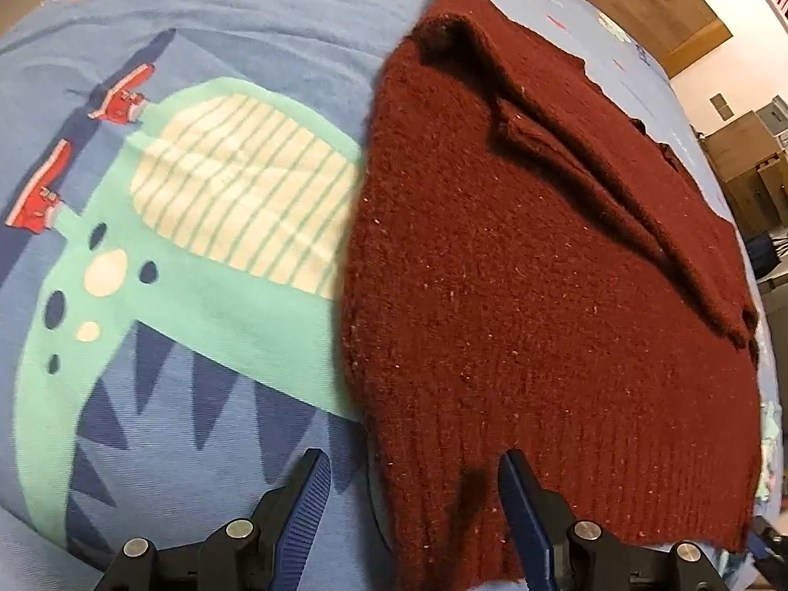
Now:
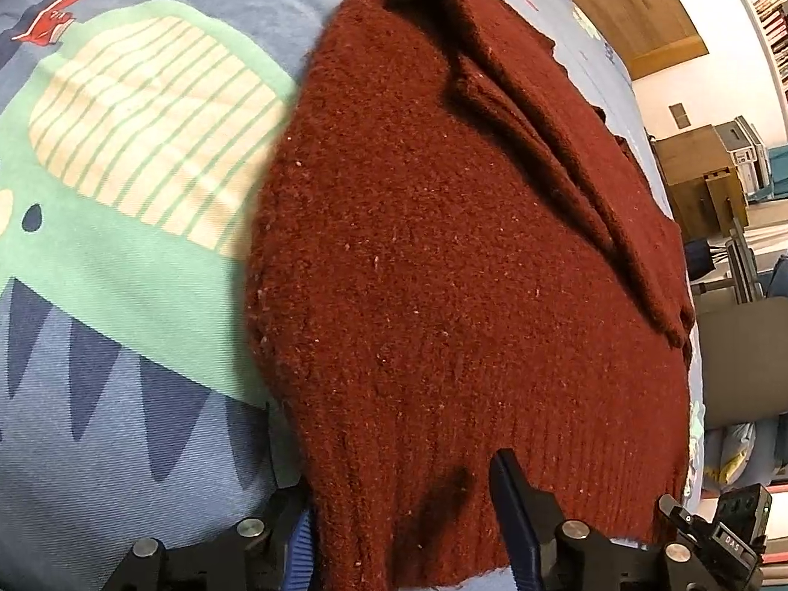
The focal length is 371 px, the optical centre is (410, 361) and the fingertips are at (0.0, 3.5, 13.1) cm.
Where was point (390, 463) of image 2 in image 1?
[474, 465]
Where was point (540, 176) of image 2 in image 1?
[586, 202]
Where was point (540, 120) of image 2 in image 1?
[579, 148]
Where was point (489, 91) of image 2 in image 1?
[528, 131]
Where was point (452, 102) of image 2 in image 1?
[498, 145]
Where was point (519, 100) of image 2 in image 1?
[558, 133]
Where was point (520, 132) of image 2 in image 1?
[563, 164]
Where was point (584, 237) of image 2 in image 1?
[636, 253]
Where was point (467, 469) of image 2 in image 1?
[541, 470]
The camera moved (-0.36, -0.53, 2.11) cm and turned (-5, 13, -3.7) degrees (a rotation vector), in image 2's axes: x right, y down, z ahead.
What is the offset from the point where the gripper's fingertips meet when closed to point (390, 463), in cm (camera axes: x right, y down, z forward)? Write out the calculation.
Match in image 1: (474, 465)
Lens distortion: small
Without the rotation = (474, 465) rotated by (5, -13, 3.7) degrees = (383, 431)
Shift in y = 431 - 463 = -32 px
Pixels from centre = 431 - 361 = 70 px
Depth = (focal length * move down - pixels from centre * move ahead) / shift = (371 * (-0.53) - 70 * 2.11) / (-32) = (-196.63 - 147.7) / (-32) = -344.33 / (-32) = 10.8 cm
Right of the camera = (x - centre x) * depth / focal length = (390 - 410) * 10.8 / 371 = -0.6 cm
Down from the camera = (y - centre y) * depth / focal length = (463 - 361) * 10.8 / 371 = 3.0 cm
Offset = (right, down, depth) - fingertips = (-0.6, 3.0, 10.8) - (0.0, 3.5, 13.1) = (-0.6, -0.5, -2.3) cm
Between the fingers? yes
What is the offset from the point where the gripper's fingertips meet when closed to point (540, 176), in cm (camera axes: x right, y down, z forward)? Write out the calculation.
Match in image 1: (586, 202)
Lens distortion: too large to triangulate
Estimated depth ~ 17.2 cm
Right of the camera ~ 6.9 cm
Down from the camera ~ -9.9 cm
Offset = (right, down, depth) - fingertips = (6.9, -9.9, 17.2) - (0.0, 3.5, 13.1) = (6.9, -13.4, 4.1) cm
Between the fingers? no
